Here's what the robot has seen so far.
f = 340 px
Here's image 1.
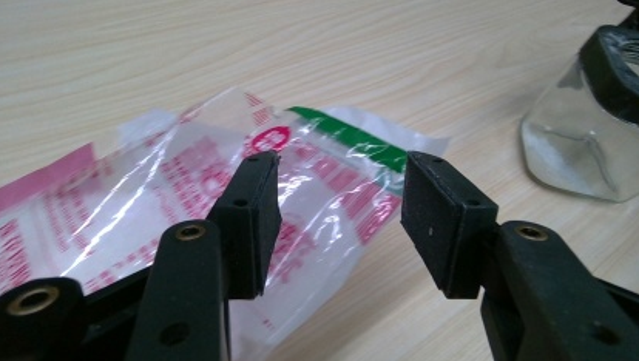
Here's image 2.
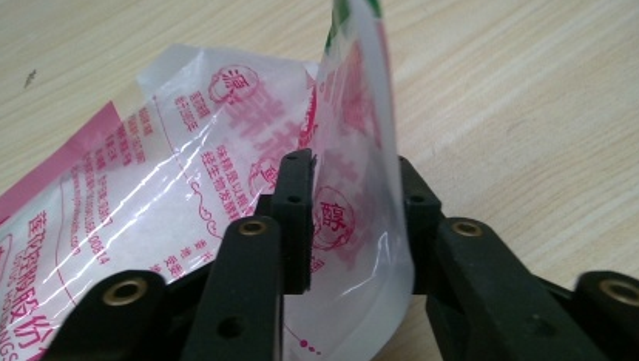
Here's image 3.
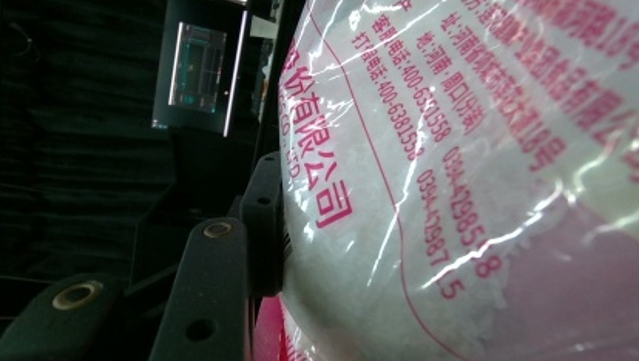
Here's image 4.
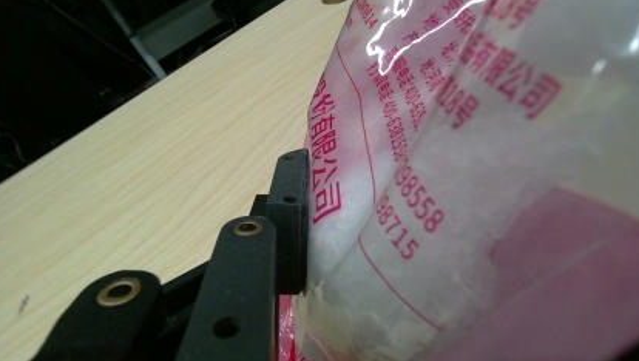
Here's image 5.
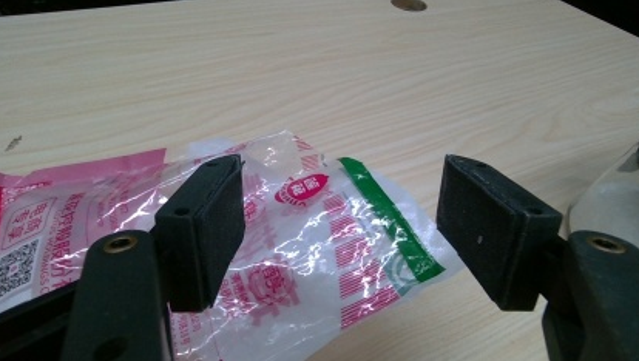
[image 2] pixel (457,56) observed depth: 5.8 in
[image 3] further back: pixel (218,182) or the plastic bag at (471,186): pixel (218,182)
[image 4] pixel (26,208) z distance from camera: 13.2 in
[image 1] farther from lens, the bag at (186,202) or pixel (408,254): pixel (408,254)
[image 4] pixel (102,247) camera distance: 10.4 in
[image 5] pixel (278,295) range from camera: 5.6 in
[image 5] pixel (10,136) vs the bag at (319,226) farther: pixel (10,136)
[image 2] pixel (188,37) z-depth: 7.8 in
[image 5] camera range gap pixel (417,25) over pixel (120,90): 5.0 in
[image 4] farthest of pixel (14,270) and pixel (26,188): pixel (26,188)
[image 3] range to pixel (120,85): 68.1 in
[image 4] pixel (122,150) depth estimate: 13.8 in
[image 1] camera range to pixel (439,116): 10.3 in
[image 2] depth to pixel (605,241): 4.0 in
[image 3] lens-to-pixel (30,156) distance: 69.1 in
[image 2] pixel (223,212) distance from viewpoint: 5.1 in
